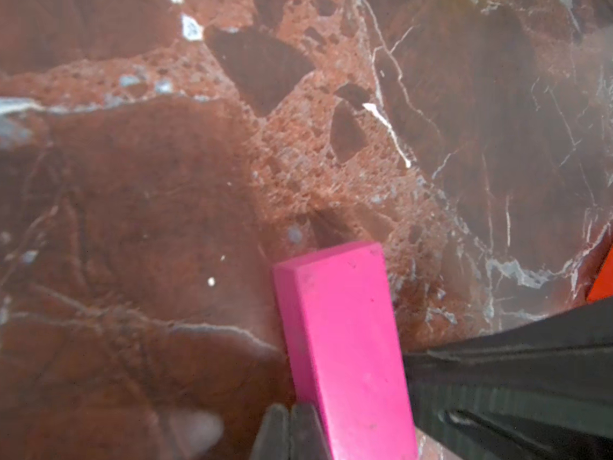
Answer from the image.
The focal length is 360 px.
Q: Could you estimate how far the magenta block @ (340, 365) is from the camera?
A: 3.7 inches.
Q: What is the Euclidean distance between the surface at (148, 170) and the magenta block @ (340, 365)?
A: 2.6 inches.
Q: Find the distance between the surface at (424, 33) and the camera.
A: 5.4 inches.
